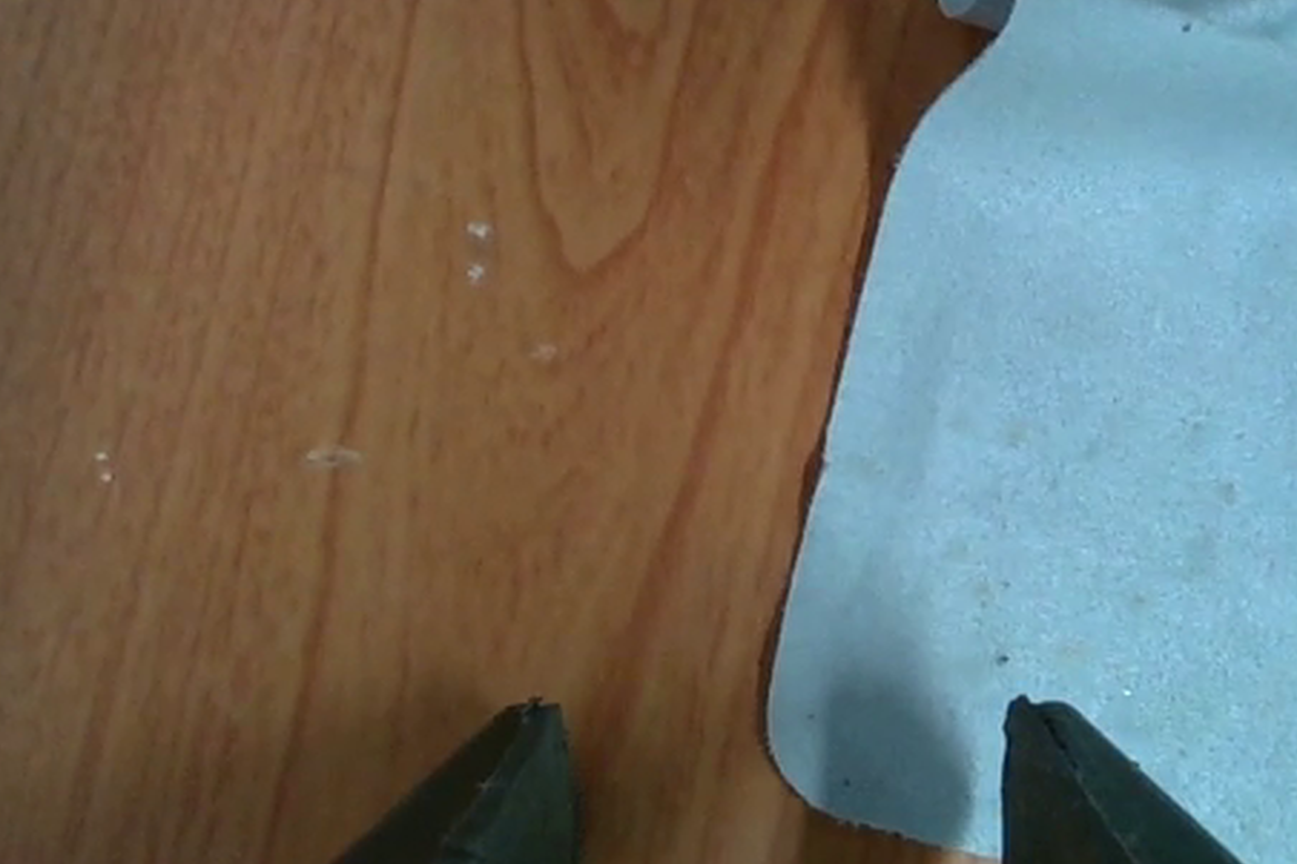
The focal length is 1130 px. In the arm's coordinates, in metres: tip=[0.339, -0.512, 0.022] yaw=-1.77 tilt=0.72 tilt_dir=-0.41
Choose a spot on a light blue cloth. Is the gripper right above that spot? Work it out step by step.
Light blue cloth: at (1269, 414)
Going straight down, the gripper lands at: (771, 766)
Error right in the picture ≈ 0.053 m
Error up in the picture ≈ 0.034 m
Picture right, in the arm's axes = (cos(yaw), sin(yaw)) = (cos(-1.77), sin(-1.77)) = (-0.198, -0.980)
Picture up, in the arm's axes = (-sin(yaw), cos(yaw)) = (0.980, -0.198)
Move = error right × picture right + error up × picture up = 0.053 × (-0.198, -0.980) + 0.034 × (0.980, -0.198) = (0.023, -0.059) m
New position = tip + move = (0.339, -0.512) + (0.023, -0.059) = (0.362, -0.571) m
Distance to move = √(0.023² + (-0.059)²) = 0.063 m
Lined up (within 0.02 m)? 0.063 ≥ 0.02, so no
